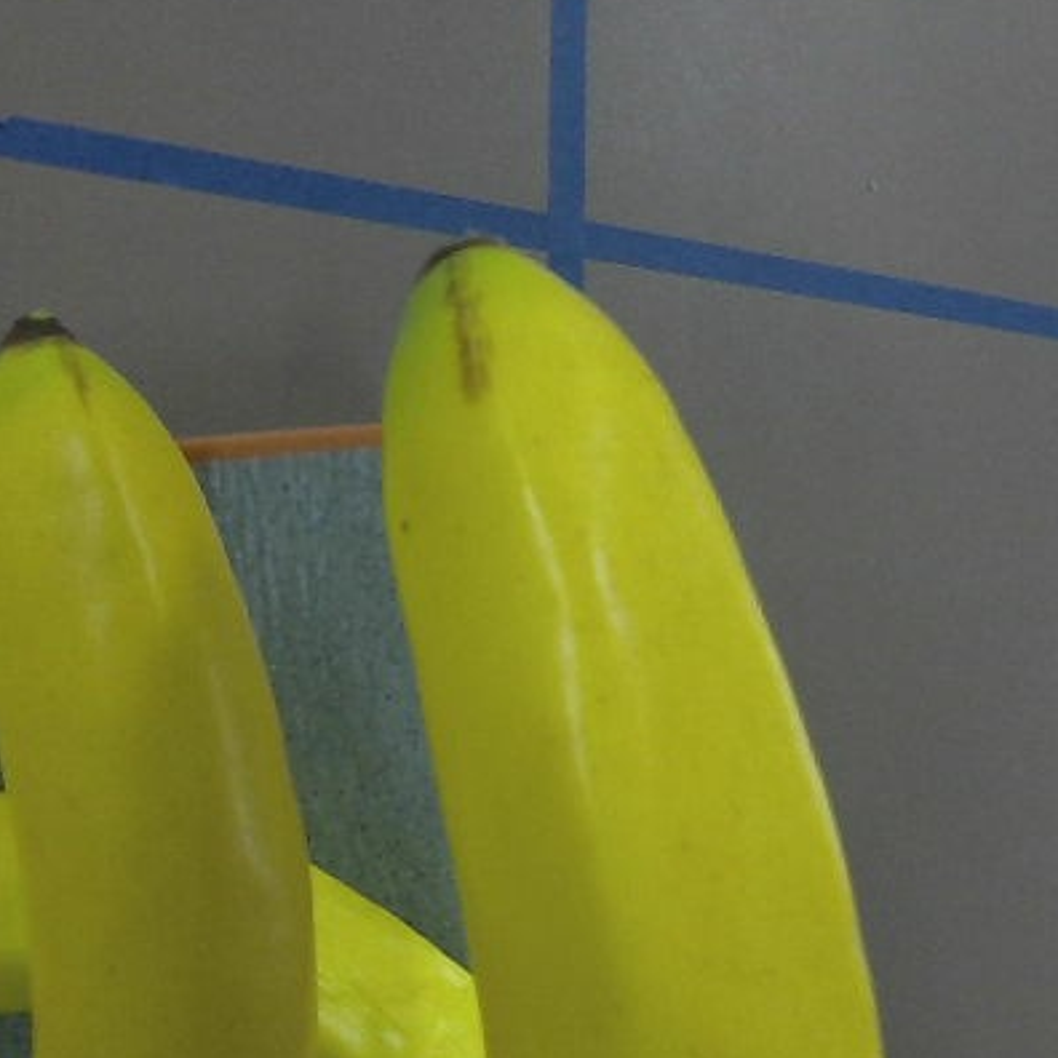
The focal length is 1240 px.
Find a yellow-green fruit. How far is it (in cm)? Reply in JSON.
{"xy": [682, 1027], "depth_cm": 13.0}
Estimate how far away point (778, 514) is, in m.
0.341
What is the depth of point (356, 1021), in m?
0.216
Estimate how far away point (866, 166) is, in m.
0.364
